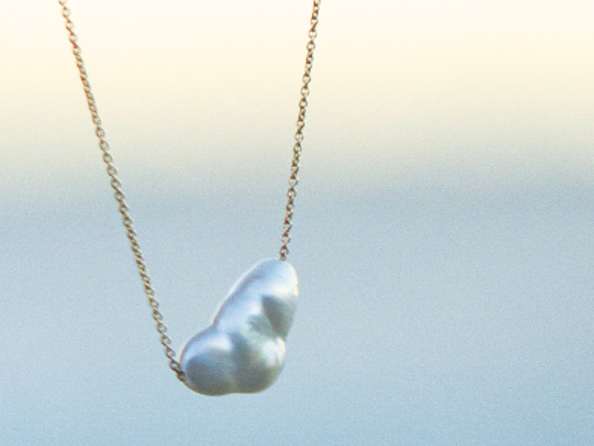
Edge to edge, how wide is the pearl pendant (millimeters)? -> Edge to edge, the pearl pendant spans 9mm.
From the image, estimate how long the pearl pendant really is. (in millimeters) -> At full length, the pearl pendant measures close to 17mm.
